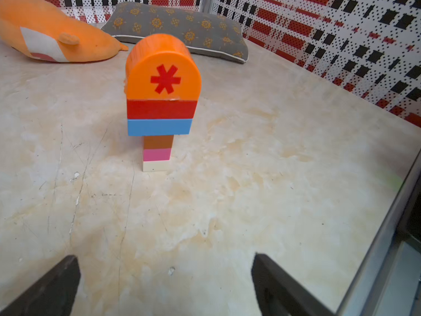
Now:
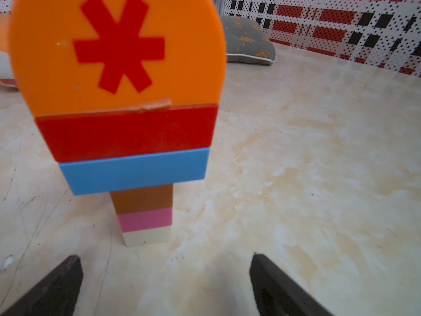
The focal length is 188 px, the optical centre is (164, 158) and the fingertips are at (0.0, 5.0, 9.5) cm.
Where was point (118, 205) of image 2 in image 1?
[145, 144]
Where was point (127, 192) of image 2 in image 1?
[152, 137]
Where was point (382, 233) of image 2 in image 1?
[276, 174]
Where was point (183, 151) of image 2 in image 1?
[181, 119]
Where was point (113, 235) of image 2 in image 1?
[134, 166]
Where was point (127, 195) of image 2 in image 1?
[151, 139]
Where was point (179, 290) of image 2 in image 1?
[171, 190]
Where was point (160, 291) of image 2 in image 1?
[161, 190]
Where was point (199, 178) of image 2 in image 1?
[186, 134]
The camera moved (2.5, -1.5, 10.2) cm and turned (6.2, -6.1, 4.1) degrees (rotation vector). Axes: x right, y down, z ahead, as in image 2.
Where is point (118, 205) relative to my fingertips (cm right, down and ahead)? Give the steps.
Same point in image 1: (145, 144)
Lens distortion: small
Corrected for the turn = (145, 144) rotated by (-6.2, 6.1, -4.1) degrees = (165, 165)
Parallax in x = 165 − 118 = 47 px
Pixels from centre = 165 − 164 = 1 px
Depth = (focal length × move right − pixels from centre × move ahead) ÷ parallax = (188 × 2.5 − 1 × 10.2) ÷ 47 = (470 − 10.2) ÷ 47 = 459.8 ÷ 47 = 9.8 cm
Right of the camera = (x − centre x) × depth ÷ focal length = (118 − 164) × 9.8 ÷ 188 = -2.4 cm
Down from the camera = (y − centre y) × depth ÷ focal length = (205 − 158) × 9.8 ÷ 188 = 2.5 cm
Offset = (right, down, depth) − fingertips = (-2.4, 2.5, 9.8) − (0.0, 5.0, 9.5) = (-2.4, -2.5, 0.3) cm
Between the fingers? no
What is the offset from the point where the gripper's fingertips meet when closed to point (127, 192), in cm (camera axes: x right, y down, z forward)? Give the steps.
Same point in image 1: (152, 137)
Lens distortion: small
Corrected for the turn = (152, 137) rotated by (-6.2, 6.1, -4.1) degrees = (171, 158)
Parallax in x = 171 − 127 = 44 px
Pixels from centre = 171 − 164 = 7 px
Depth = (focal length × move right − pixels from centre × move ahead) ÷ parallax = (188 × 2.5 − 7 × 10.2) ÷ 44 = (470 − 71.4) ÷ 44 = 398.6 ÷ 44 = 9.1 cm
Right of the camera = (x − centre x) × depth ÷ focal length = (127 − 164) × 9.1 ÷ 188 = -1.8 cm
Down from the camera = (y − centre y) × depth ÷ focal length = (192 − 158) × 9.1 ÷ 188 = 1.6 cm
Offset = (right, down, depth) − fingertips = (-1.8, 1.6, 9.1) − (0.0, 5.0, 9.5) = (-1.8, -3.4, -0.4) cm
Between the fingers? no
